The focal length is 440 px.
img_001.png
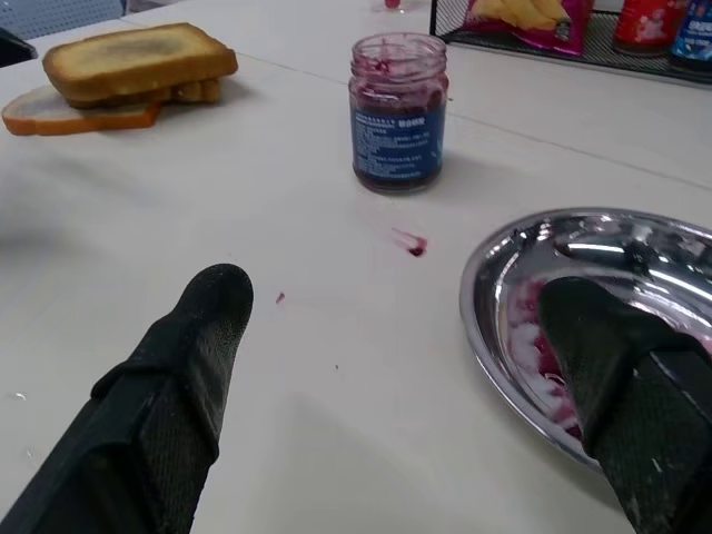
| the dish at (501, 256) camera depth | 20.9 cm. |
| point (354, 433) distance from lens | 16.5 cm. |
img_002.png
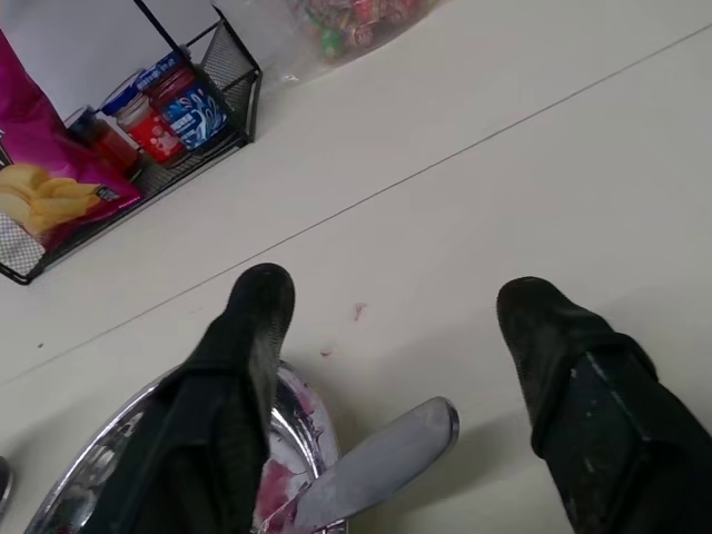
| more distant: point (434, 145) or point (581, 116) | Point (434, 145). |
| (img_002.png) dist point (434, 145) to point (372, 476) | 19.2 cm. |
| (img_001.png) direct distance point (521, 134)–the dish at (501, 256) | 16.7 cm. |
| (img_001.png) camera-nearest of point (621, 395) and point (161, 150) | Point (621, 395). |
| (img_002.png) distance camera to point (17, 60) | 38.0 cm. |
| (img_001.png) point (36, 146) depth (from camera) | 35.5 cm. |
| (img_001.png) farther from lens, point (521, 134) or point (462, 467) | Point (521, 134). |
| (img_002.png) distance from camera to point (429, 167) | 23.7 cm. |
